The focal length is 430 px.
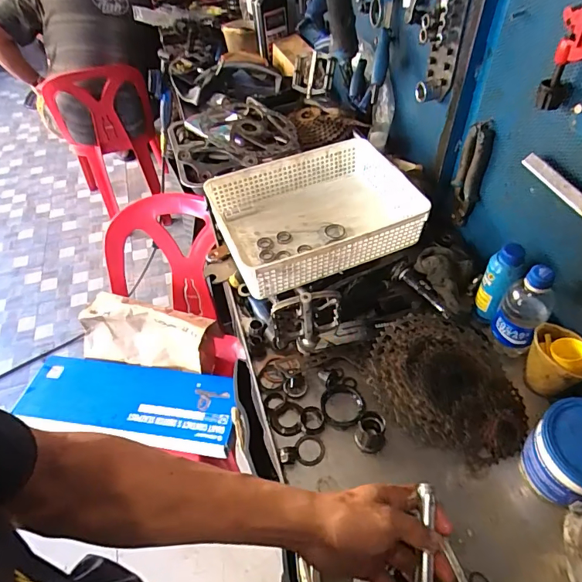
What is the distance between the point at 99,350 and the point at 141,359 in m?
0.111

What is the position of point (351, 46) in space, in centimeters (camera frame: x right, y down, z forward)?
(8.6, -34.8, 60.0)

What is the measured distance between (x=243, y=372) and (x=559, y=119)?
2.366 ft

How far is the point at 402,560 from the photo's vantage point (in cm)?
43.2

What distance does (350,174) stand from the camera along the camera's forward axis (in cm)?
86.9

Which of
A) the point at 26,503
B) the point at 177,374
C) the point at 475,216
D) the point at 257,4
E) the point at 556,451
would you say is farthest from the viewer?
the point at 257,4

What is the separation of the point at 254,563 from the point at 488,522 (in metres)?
0.913

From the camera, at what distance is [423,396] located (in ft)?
1.951

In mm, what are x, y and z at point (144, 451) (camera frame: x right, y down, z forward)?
(-133, 145, 407)

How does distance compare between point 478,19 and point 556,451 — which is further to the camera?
point 478,19

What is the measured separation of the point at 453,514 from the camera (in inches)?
21.18

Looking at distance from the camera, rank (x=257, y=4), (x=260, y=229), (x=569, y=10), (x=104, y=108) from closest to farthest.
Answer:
1. (x=569, y=10)
2. (x=260, y=229)
3. (x=257, y=4)
4. (x=104, y=108)

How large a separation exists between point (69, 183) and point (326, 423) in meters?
2.327

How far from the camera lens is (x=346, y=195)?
0.849 meters

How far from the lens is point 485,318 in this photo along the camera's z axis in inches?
26.52

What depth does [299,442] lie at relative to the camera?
1.921 ft

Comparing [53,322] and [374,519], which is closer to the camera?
[374,519]

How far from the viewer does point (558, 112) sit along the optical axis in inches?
19.49

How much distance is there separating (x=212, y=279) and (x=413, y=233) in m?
0.354

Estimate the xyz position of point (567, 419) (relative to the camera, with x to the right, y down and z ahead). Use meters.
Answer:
(0.317, 0.146, 0.494)

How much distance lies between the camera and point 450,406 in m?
0.585

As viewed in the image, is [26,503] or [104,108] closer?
[26,503]

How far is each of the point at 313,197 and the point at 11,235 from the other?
1.818 m
